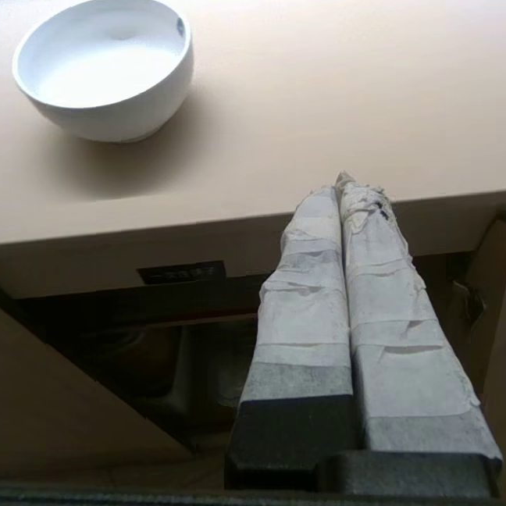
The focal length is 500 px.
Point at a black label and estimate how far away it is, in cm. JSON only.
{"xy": [204, 270], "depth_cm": 38.9}
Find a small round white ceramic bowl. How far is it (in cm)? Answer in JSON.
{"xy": [103, 63], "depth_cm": 37.4}
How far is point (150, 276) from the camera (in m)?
0.390
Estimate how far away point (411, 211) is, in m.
0.337
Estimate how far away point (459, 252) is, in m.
0.444
